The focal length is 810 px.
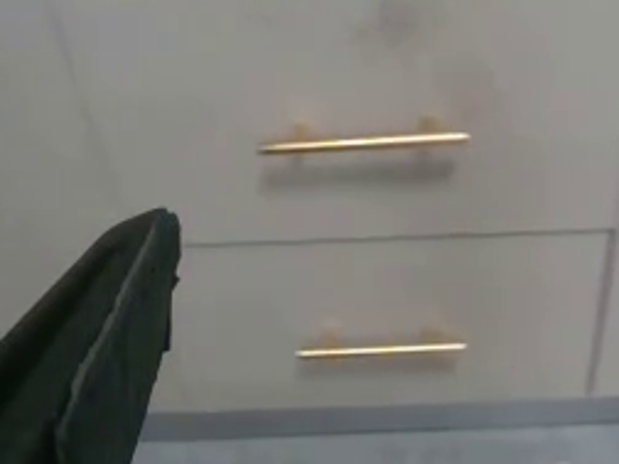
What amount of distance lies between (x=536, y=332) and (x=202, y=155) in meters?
0.367

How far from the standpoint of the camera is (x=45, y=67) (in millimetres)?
649

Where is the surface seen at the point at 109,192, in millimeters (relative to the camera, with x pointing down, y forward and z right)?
(-33, 727, -168)

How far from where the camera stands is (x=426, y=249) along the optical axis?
0.745 m

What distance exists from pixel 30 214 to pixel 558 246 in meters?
0.473

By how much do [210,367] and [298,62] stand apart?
1.213 feet

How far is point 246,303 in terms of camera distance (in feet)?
2.645

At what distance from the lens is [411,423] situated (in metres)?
0.880

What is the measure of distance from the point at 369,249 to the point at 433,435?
0.820 ft

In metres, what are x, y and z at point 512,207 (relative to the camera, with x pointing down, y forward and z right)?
(-0.022, 0.709, 0.183)

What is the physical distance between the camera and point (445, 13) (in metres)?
0.594

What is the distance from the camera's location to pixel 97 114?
2.206 feet

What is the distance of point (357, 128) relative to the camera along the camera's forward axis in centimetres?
66.0

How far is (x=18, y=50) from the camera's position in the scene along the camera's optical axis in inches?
25.17

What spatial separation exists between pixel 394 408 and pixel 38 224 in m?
0.404

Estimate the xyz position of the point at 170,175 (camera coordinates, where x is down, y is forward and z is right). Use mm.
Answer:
(-48, 710, -114)

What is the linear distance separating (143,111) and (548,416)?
531mm

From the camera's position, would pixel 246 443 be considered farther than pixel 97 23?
Yes

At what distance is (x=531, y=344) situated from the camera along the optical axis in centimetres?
80.2

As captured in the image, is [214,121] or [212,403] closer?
[214,121]
